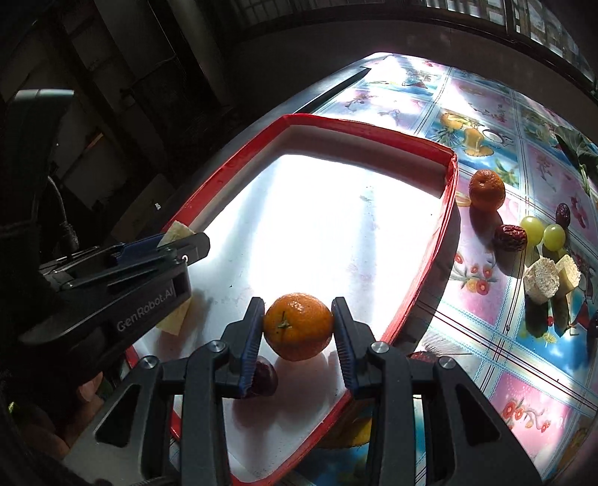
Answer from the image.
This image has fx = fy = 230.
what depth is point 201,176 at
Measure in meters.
0.275 meters
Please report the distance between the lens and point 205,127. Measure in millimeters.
1211 millimeters
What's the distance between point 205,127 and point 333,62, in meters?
0.884 meters
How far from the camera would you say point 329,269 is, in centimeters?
16.1 centimeters
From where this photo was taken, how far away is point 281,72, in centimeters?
129.0 centimeters
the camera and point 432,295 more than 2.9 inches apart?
Yes
